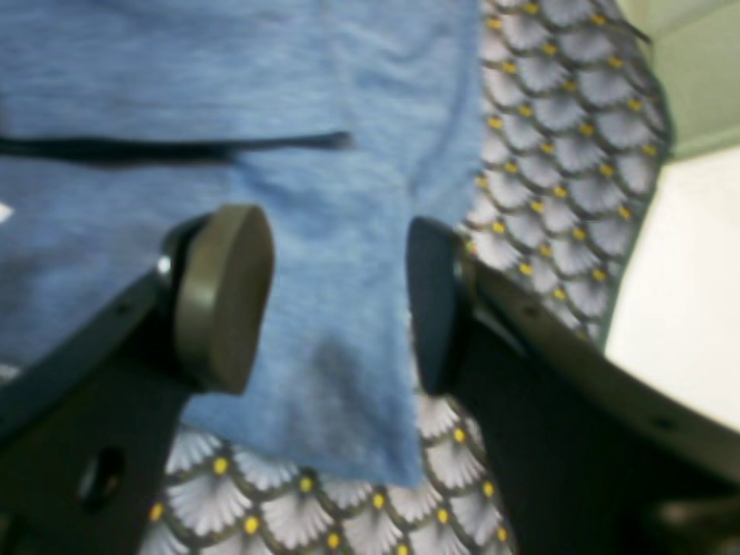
Determine the distance from the point at [671, 211] to the shirt at [329, 370]. 30.9 centimetres.
Of the point at [594, 200] and the point at [377, 244], which one is farther from the camera? The point at [594, 200].
How far does the camera sit from the shirt at [329, 370]? 19.2 centimetres.
between the point at [640, 183] and the point at [704, 39] which is further from camera The point at [704, 39].
